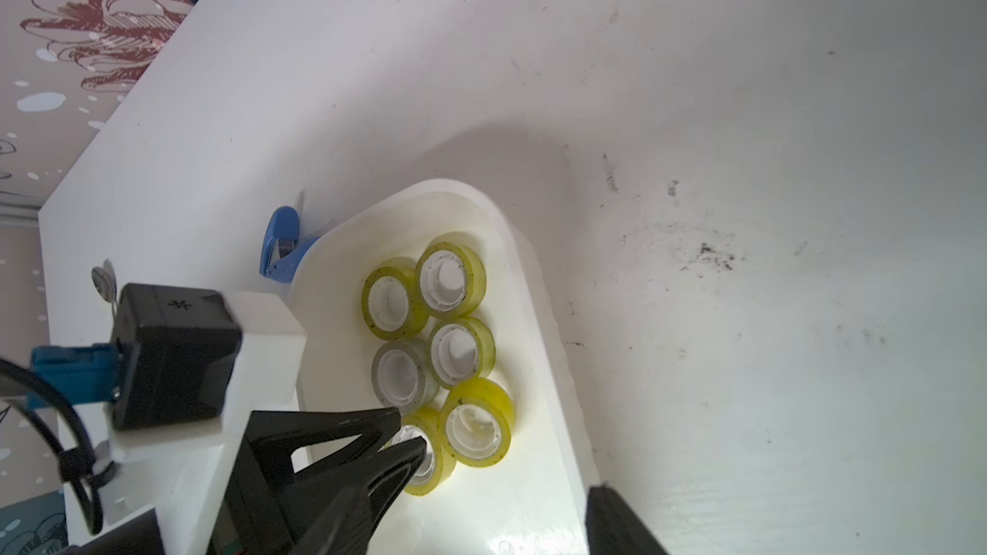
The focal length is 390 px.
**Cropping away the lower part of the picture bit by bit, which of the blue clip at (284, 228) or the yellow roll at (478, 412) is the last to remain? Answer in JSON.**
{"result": "the blue clip"}

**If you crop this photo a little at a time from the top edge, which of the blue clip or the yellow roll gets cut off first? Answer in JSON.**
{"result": "the blue clip"}

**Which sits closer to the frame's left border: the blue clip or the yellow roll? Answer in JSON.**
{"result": "the blue clip"}

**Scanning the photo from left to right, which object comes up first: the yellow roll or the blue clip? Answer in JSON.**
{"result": "the blue clip"}

